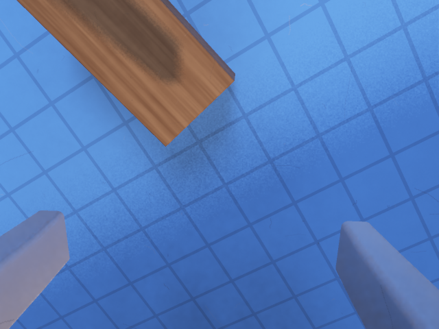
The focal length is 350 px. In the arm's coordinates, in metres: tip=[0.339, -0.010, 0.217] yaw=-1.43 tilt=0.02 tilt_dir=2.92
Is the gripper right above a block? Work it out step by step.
Block: at (140, 57)
Where the gripper would land: (221, 137)
Gap right in the image ≈ -0.041 m
Gap up in the image ≈ 0.056 m
Image right, in the arm's axes = (cos(yaw), sin(yaw)) = (cos(-1.43), sin(-1.43)) = (0.140, -0.990)
Image up, in the arm's axes = (-sin(yaw), cos(yaw)) = (0.990, 0.140)
Move = gap right * image right + gap up * image up = -0.041 * (0.140, -0.990) + 0.056 * (0.990, 0.140) = (0.050, 0.048) m
New position = tip + move = (0.339, -0.010) + (0.050, 0.048) = (0.389, 0.038) m
Length of the move = sqrt(0.050^2 + 0.048^2) = 0.069 m
Lined up (within 0.02 m)? 0.069 >= 0.02, so no
